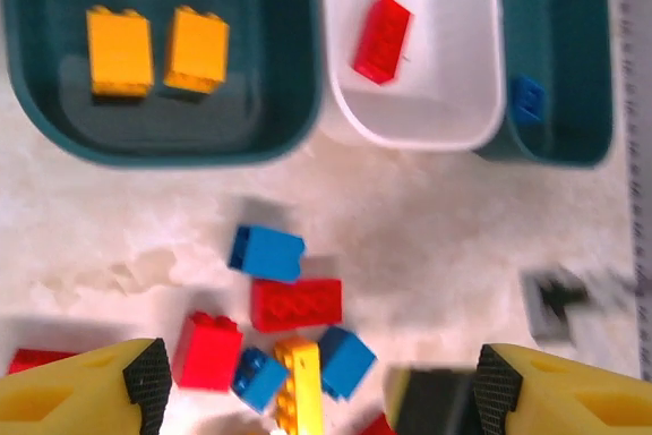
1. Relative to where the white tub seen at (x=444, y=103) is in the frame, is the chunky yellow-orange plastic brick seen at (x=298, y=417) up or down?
Down.
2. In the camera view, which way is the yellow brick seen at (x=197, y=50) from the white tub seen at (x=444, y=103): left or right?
Left.
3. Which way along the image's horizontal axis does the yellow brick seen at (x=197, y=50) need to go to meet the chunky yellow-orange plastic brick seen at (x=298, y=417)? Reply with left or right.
Right.
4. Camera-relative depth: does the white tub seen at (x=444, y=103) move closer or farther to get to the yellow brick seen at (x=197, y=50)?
Closer.
